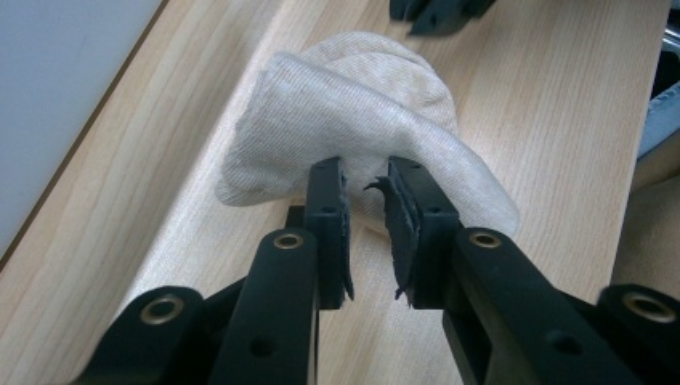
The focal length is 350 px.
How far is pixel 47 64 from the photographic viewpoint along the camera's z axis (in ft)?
0.351

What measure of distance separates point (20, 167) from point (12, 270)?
0.041 metres

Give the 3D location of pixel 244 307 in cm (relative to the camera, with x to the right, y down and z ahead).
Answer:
(-1.5, 1.8, 5.6)

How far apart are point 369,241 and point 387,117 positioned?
6.9 cm

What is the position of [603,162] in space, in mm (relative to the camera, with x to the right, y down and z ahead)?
(118, -13, 154)

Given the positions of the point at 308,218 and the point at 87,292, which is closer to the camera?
the point at 308,218

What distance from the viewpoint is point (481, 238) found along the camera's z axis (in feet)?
0.234

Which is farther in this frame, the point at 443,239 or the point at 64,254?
the point at 64,254

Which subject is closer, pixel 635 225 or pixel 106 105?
pixel 106 105

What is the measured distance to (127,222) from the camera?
0.435ft

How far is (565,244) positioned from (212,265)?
144 millimetres

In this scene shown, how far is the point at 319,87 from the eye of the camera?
0.253ft

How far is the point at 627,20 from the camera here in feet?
0.559

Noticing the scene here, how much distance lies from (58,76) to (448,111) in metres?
0.128

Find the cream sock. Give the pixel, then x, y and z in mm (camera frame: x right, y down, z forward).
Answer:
[361, 121], at (5, -17, 81)

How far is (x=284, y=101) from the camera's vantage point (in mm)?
77

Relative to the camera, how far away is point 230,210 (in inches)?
5.38

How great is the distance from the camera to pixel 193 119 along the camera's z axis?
143 millimetres
